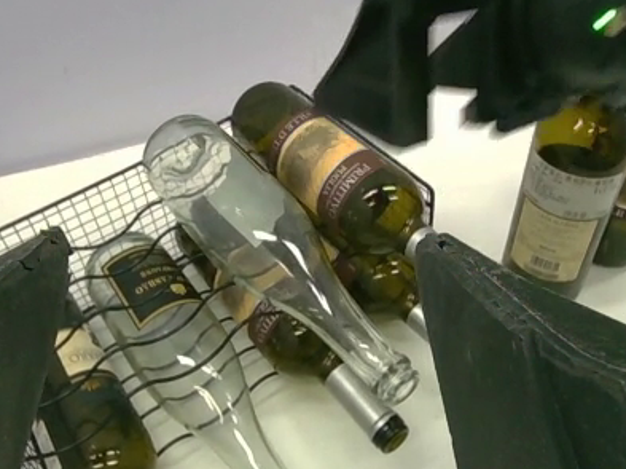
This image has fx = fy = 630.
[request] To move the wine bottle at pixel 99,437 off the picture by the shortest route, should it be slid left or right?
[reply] left
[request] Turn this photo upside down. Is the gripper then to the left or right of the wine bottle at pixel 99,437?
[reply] left
